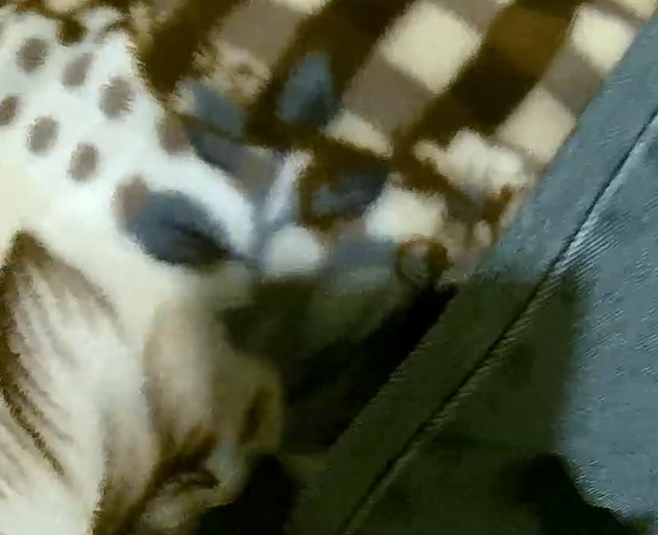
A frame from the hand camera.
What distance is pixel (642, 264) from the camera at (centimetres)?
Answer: 7.8 centimetres.
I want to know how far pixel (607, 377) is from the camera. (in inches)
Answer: 3.2 inches.
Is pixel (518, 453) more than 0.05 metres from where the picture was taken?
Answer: Yep.
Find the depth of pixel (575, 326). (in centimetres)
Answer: 8.0 centimetres.
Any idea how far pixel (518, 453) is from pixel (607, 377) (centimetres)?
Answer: 2.3 centimetres.
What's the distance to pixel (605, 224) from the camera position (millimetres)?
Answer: 77 millimetres.
